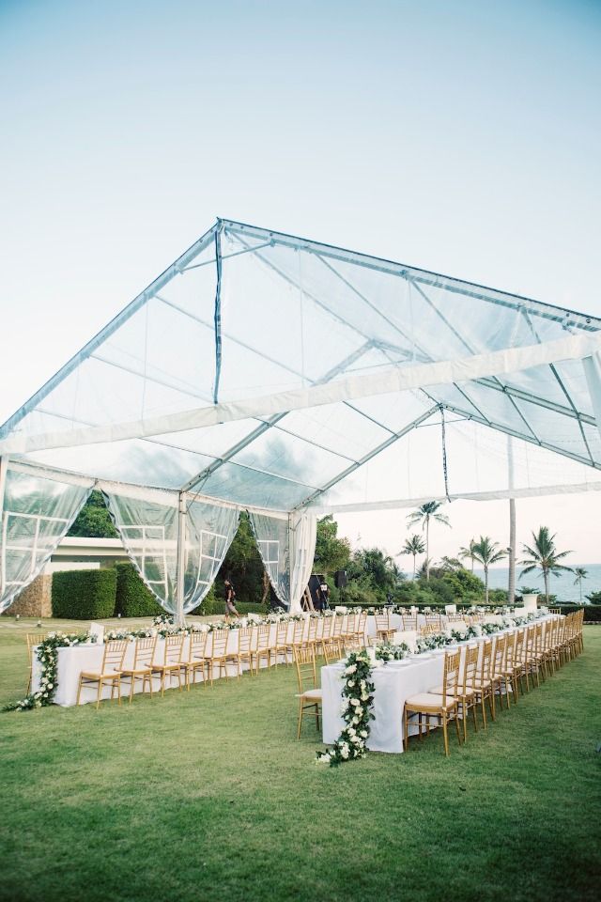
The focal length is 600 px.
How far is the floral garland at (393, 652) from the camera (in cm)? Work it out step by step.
Opposite edges: (375, 657), (409, 650)
Physical size ≈ 36.9 cm
Apparent size = √((409 - 375)² + (657 - 650)²) = 35 px
Depth = focal length · physical size / apparent size = 600 · 36.9 / 35 = 632.6 cm
